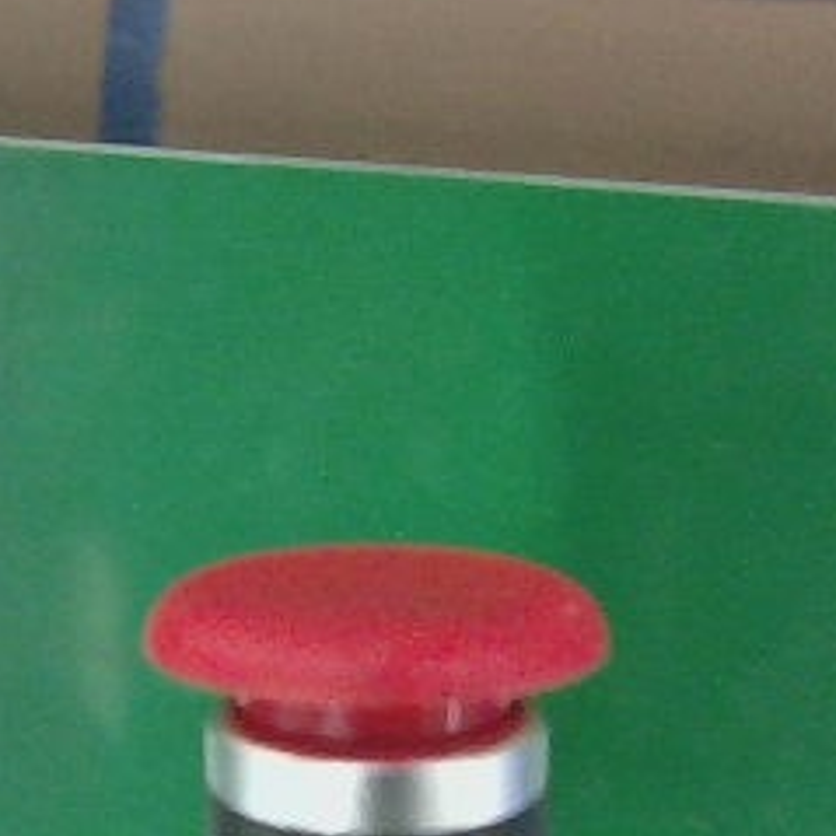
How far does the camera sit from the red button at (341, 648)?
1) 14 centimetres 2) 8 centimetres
1

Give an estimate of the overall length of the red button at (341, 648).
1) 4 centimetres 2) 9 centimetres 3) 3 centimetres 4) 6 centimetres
1

